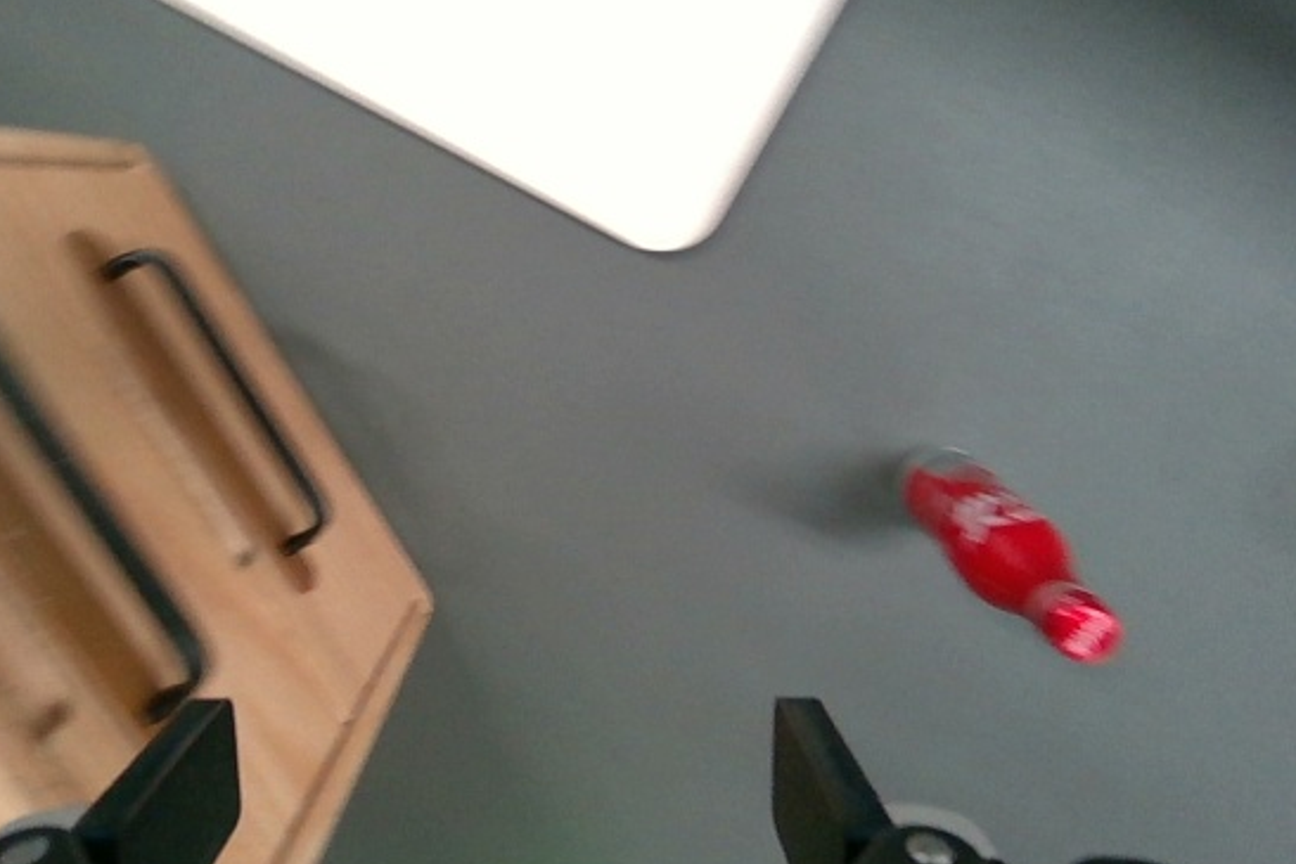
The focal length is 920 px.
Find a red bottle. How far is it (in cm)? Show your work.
Pixel: (1005, 550)
Edges: (980, 593), (1044, 517)
Apparent size = √((1044 − 980)² + (593 − 517)²) = 99 px
Actual size ≈ 5.2 cm
Distance = focal length × actual size / apparent size = 920 × 5.2 / 99 = 48.3 cm
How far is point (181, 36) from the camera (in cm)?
53.5
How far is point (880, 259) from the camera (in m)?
0.538
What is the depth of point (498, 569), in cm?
60.5
